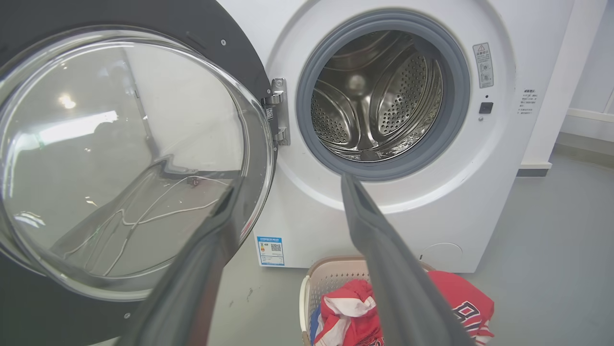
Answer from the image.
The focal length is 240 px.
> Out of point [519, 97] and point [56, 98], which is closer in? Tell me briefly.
For point [519, 97] versus point [56, 98], closer to the camera is point [56, 98].
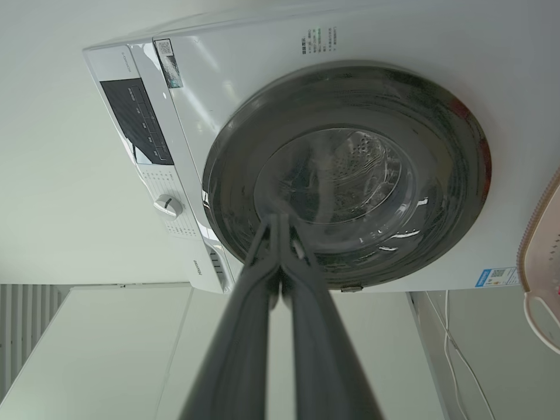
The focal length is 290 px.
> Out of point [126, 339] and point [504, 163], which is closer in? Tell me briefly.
For point [126, 339] versus point [504, 163], closer to the camera is point [504, 163].
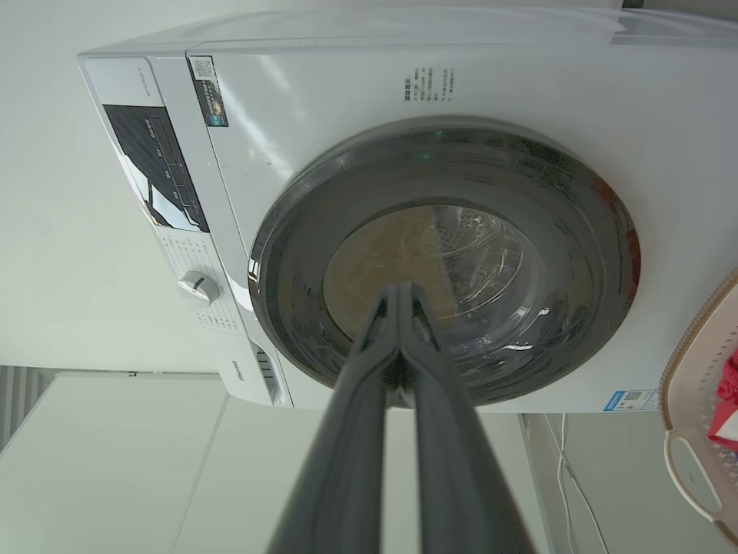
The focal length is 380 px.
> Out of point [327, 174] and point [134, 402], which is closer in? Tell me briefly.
For point [327, 174] versus point [134, 402], closer to the camera is point [327, 174].
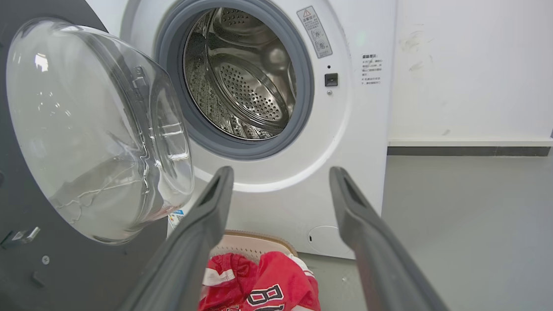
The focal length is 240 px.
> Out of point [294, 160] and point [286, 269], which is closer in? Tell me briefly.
For point [294, 160] versus point [286, 269], closer to the camera is point [286, 269].
